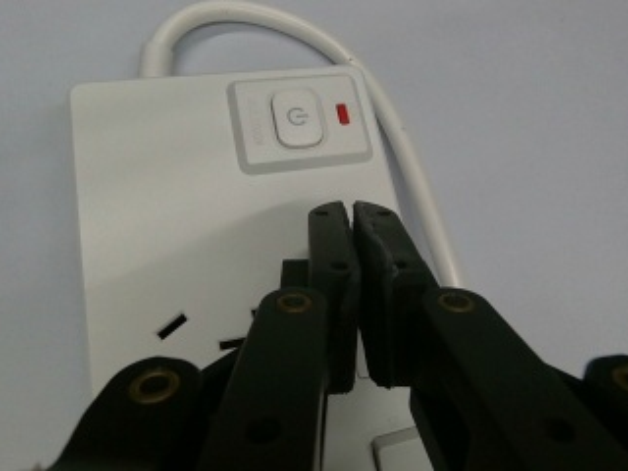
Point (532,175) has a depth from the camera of 159 millimetres.
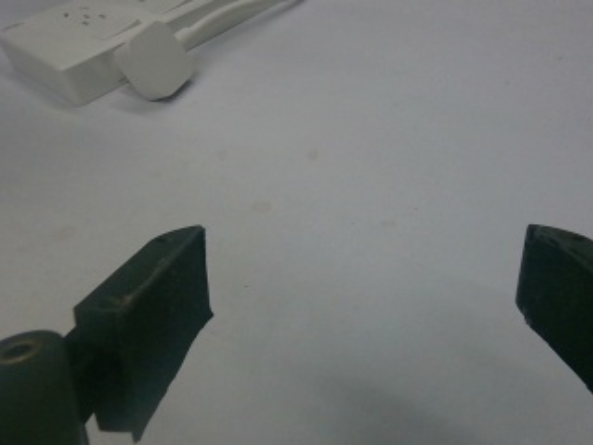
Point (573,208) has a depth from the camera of 171 millimetres.
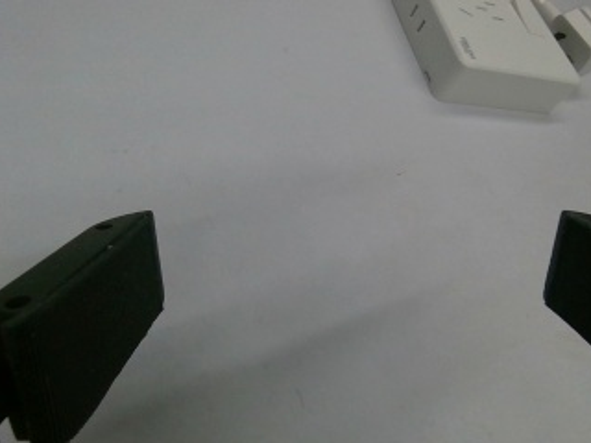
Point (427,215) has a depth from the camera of 162 millimetres.
